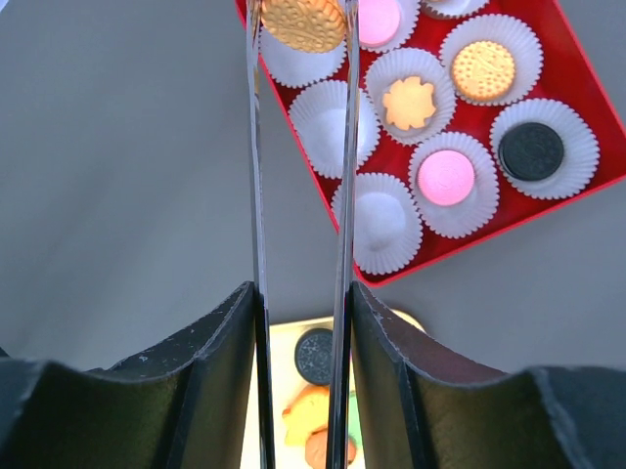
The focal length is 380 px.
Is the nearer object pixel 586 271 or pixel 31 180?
pixel 586 271

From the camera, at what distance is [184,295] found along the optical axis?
346 millimetres

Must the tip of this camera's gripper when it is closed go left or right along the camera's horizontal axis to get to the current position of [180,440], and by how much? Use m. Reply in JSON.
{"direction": "left", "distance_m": 0.017}

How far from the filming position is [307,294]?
0.332 m

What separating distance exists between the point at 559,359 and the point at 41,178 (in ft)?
1.615

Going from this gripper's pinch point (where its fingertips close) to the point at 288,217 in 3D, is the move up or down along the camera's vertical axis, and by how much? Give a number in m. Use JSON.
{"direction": "up", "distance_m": 0.038}

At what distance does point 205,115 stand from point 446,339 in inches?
11.32

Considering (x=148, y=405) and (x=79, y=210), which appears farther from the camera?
(x=79, y=210)

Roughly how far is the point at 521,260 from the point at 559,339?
2.73 inches

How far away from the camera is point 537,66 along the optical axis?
285mm

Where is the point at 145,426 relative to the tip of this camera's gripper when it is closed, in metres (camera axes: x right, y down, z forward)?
(-0.018, 0.005, -0.099)

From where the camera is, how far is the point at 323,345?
0.316 m

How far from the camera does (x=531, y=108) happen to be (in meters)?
0.292

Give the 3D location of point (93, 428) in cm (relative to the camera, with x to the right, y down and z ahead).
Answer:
(-2.2, 1.9, 3.9)

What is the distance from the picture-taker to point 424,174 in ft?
1.001

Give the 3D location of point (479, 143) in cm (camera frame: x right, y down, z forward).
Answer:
(13.3, -7.5, 30.3)

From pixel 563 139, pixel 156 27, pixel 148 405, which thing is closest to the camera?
pixel 148 405

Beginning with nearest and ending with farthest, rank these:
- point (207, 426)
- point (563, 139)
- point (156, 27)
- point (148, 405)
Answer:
point (148, 405) → point (207, 426) → point (563, 139) → point (156, 27)

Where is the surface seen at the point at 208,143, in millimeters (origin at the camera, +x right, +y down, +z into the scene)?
(-95, -86, 347)

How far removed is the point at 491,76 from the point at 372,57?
0.315 feet

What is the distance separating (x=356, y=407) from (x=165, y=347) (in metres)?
0.270

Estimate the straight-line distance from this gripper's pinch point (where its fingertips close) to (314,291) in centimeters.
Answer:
18.4

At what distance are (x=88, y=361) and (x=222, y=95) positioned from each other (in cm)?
27.8

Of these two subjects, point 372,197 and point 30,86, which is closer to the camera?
point 372,197

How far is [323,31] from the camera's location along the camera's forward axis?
0.530ft

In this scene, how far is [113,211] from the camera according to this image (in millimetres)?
358

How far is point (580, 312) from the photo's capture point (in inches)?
11.91
